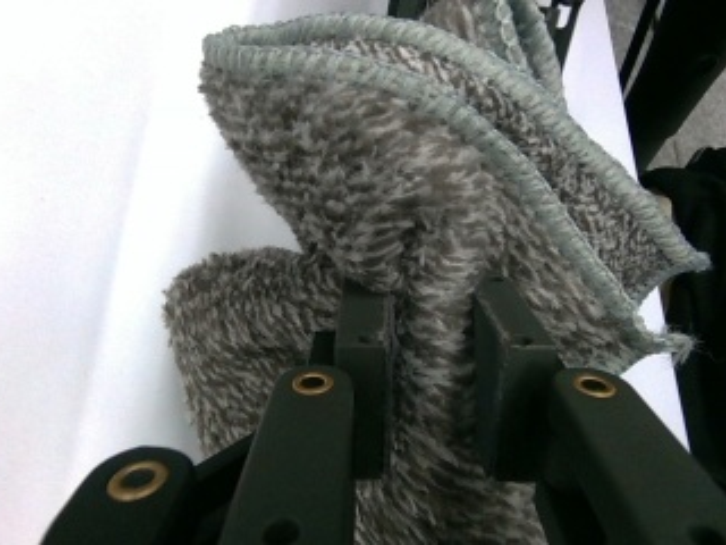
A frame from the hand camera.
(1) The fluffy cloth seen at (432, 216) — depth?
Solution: It's roughly 91 mm from the lens.
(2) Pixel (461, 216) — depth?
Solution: It's roughly 90 mm from the lens.
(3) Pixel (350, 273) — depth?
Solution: It's roughly 99 mm from the lens.
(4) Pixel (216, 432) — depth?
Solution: It's roughly 130 mm from the lens.
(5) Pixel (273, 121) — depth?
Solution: It's roughly 93 mm from the lens.
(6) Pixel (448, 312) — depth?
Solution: It's roughly 93 mm from the lens.
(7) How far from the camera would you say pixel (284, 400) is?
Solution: It's roughly 68 mm from the lens.
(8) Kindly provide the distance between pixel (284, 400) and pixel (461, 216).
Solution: 46 mm
